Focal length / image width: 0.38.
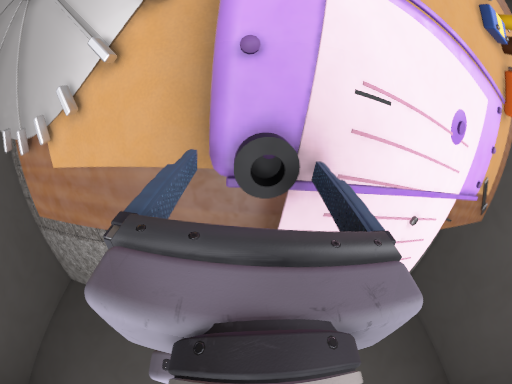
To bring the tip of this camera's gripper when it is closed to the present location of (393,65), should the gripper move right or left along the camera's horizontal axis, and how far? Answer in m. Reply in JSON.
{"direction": "right", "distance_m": 0.168}

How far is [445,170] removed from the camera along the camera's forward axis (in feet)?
0.785

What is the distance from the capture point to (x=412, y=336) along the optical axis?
1.416 meters

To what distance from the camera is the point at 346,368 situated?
0.100 ft

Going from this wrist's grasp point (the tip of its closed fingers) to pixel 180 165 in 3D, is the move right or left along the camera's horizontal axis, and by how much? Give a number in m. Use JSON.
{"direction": "left", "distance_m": 0.065}

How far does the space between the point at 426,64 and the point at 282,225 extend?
322 mm

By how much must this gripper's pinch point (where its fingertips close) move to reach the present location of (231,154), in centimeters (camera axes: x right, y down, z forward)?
(-2.8, -1.2, 0.4)

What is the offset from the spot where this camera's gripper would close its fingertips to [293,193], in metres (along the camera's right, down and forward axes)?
(0.046, 0.031, 0.031)

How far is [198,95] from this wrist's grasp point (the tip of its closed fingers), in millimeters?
138

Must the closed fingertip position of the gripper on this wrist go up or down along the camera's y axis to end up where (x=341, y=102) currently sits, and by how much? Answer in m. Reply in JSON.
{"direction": "up", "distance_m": 0.070}

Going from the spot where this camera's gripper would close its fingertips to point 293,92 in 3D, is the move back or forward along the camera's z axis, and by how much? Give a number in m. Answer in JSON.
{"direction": "back", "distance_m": 0.025}

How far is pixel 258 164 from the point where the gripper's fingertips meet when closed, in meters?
0.009

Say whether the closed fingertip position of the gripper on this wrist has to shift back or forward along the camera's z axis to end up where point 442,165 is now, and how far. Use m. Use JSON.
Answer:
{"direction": "forward", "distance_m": 0.025}

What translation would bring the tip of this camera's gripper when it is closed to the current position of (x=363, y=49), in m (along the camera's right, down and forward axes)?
(0.120, -0.131, -0.055)

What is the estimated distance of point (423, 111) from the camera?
187mm

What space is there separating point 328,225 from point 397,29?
296 millimetres

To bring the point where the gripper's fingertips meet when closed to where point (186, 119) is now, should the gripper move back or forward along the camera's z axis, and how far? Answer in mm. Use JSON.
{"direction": "forward", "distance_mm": 49}

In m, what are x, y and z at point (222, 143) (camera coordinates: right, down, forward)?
(-0.037, -0.053, 0.206)

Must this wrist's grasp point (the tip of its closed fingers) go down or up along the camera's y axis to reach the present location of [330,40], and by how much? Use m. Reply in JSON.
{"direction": "up", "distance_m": 0.130}

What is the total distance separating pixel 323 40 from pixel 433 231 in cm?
47.5
